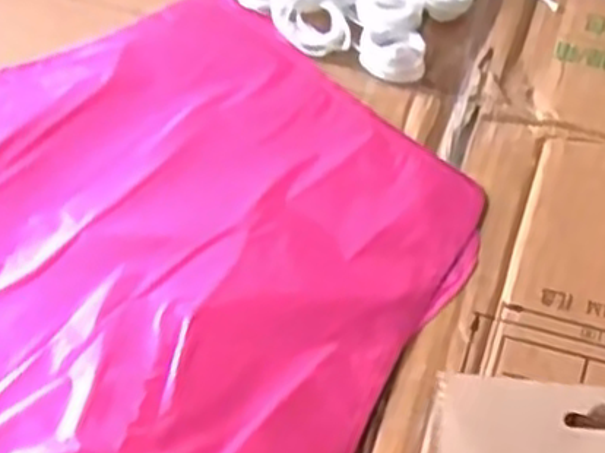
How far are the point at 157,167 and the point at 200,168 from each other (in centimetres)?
1.8

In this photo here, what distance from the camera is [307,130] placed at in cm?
38.8

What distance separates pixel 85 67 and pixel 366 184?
0.133 metres

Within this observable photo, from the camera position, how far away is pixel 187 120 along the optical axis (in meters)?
0.397

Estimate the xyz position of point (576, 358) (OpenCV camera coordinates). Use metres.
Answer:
(0.101, 0.048, 0.329)

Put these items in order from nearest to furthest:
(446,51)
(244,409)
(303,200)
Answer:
(244,409) < (303,200) < (446,51)

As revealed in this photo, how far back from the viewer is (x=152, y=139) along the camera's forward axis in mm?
393

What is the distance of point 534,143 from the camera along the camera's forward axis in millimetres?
379

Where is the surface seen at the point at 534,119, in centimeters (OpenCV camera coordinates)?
(9.7, -4.5, 38.6)

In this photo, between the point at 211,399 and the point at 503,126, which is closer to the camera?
the point at 211,399

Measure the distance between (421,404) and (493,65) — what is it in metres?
0.159

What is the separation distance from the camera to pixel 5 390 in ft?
1.123

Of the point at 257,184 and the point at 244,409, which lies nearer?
the point at 244,409

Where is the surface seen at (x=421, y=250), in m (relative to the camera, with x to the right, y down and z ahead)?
(0.046, 0.009, 0.355)

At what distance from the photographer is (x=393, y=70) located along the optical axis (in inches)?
15.71

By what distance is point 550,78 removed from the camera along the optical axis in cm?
39.7

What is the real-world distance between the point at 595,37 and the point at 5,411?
28.5 centimetres

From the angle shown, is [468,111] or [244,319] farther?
[468,111]

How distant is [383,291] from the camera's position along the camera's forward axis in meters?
0.348

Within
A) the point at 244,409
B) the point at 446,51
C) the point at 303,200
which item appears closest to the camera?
the point at 244,409

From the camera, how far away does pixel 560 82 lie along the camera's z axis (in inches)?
15.54

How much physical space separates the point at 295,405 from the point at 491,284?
8.7 centimetres

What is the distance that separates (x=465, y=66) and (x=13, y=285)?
0.203m
